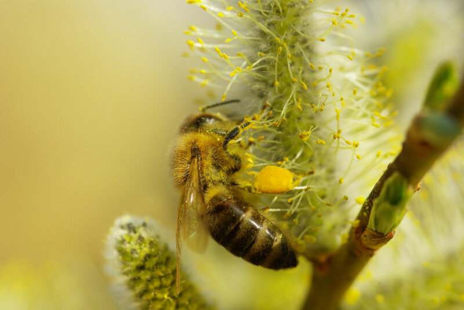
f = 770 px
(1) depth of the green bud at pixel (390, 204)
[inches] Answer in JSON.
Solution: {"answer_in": 1.8}
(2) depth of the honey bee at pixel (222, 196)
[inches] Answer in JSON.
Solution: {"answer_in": 2.2}
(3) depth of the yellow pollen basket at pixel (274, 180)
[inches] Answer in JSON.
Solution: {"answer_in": 2.2}
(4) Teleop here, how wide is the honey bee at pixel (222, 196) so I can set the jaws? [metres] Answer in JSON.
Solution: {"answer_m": 0.005}
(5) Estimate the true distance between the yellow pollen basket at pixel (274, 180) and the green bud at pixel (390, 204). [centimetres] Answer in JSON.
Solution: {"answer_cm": 1.1}
